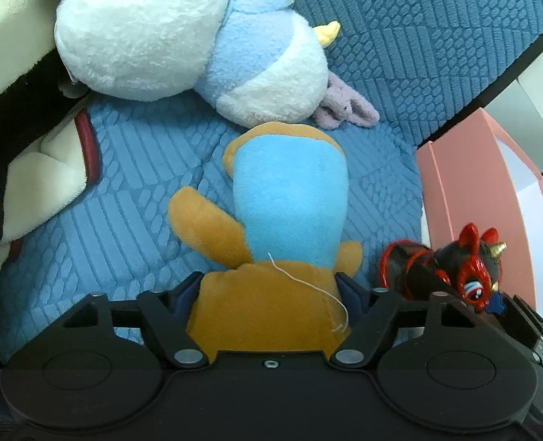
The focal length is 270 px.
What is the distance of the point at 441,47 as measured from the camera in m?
0.216

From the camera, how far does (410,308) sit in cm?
8.3

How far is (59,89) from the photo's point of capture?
14.6 cm

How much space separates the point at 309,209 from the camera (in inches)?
5.37

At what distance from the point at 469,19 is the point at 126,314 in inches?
14.41

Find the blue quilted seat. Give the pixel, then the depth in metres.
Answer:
[132,185], 0.192 metres

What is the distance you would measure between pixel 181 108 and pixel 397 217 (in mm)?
255

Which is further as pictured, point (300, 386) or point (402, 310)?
point (402, 310)

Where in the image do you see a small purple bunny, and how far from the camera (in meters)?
[345, 106], 0.265 meters

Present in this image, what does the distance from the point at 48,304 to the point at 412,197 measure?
38.6cm

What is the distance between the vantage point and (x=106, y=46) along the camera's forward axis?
0.116m

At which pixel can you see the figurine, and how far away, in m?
(460, 269), 0.147 m

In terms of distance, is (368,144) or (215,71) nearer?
(215,71)

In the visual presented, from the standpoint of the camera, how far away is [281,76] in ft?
0.577

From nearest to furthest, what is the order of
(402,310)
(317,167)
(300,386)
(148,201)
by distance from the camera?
(300,386)
(402,310)
(317,167)
(148,201)

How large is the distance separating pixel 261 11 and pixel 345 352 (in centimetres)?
20.1

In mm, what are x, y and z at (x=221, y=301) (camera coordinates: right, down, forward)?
(-22, 35, 115)

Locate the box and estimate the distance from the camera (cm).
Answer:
(471, 199), 25.3 cm

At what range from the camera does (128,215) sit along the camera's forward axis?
0.603 feet

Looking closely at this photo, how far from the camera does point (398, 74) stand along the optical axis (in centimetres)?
26.4

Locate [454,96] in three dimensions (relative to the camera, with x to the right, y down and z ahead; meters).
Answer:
(0.225, -0.150, 0.257)
